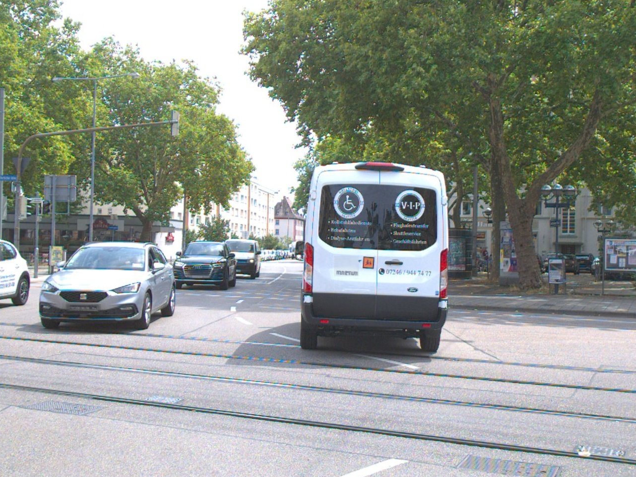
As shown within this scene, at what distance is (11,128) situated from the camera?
1881 inches

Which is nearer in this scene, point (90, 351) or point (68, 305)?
point (90, 351)

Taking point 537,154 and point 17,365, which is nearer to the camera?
point 17,365

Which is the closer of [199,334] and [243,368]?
[243,368]

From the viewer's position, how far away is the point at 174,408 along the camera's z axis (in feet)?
24.0

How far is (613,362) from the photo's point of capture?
1070 cm

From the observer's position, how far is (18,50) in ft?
143

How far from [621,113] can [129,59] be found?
46.6m

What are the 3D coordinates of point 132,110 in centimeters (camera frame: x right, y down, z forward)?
(-1564, -1030, 6815)

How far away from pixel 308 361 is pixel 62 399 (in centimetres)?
359

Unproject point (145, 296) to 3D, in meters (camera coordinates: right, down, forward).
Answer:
(-2.94, 0.94, 13.79)

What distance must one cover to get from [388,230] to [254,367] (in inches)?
92.4

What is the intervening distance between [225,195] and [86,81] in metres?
20.1

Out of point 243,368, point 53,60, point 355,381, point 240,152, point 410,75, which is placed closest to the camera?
point 355,381

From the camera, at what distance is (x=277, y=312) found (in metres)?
18.4

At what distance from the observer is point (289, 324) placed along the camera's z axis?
15.4 meters

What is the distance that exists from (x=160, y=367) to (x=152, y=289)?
4.96 metres

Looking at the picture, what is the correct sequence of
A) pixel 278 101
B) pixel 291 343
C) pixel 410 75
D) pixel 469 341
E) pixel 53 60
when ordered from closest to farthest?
pixel 291 343 < pixel 469 341 < pixel 410 75 < pixel 278 101 < pixel 53 60

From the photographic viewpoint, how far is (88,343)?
12.0 m

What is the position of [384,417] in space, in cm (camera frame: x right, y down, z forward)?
(58, 149, 699)

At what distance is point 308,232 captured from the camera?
1030cm

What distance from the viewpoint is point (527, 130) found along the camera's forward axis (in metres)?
38.2

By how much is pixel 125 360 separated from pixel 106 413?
10.7 feet
